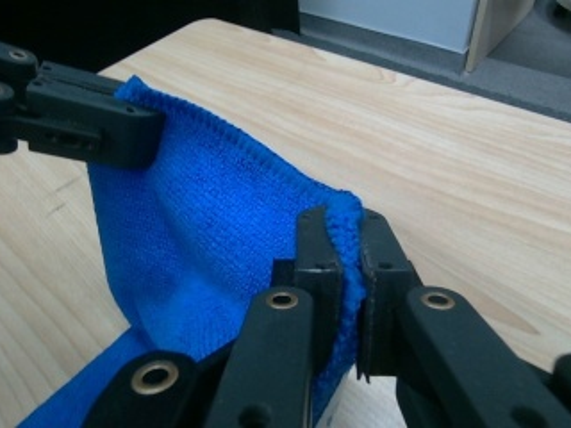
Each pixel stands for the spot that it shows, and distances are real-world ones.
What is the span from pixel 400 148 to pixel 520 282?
0.133 meters

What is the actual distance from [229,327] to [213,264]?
0.018 metres

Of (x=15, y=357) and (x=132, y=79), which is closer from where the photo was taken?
(x=132, y=79)

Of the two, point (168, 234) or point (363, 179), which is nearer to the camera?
point (168, 234)

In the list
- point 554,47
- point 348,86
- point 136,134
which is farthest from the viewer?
point 554,47

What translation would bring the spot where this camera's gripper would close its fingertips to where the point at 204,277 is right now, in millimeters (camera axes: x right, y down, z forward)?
(-39, 13, 9)

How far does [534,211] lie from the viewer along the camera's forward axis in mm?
246

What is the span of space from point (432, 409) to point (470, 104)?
326 millimetres

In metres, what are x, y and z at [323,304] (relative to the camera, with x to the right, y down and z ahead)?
(0.007, 0.017, 0.074)

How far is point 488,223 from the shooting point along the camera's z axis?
24.5 cm

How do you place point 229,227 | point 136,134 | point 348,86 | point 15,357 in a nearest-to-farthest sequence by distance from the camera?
point 229,227 < point 136,134 < point 15,357 < point 348,86

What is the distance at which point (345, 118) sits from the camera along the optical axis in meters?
0.336

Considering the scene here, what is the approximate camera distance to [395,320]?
7.3 centimetres

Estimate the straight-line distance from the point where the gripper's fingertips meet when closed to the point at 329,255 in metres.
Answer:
0.034

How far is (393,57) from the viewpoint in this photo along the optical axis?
1.467 m

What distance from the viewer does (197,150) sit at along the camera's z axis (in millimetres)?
121

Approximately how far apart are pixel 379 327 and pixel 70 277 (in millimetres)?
251

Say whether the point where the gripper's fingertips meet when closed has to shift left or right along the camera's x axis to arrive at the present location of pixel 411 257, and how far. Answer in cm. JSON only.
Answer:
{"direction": "right", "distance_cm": 6.4}

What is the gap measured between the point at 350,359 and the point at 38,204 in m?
0.321

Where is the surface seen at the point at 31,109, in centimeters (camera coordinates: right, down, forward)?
(-7.8, -3.2, 12.3)

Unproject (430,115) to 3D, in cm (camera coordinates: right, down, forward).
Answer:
(12.4, -8.5, 32.4)

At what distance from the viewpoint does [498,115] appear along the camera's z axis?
0.314 m

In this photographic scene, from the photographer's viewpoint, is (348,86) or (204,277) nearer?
(204,277)

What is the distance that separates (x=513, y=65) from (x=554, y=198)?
136.3cm

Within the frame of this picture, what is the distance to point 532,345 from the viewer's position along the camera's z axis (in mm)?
193

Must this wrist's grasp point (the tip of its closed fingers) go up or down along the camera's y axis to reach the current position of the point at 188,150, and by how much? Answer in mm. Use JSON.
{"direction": "up", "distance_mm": 26}

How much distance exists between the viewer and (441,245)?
0.240 metres
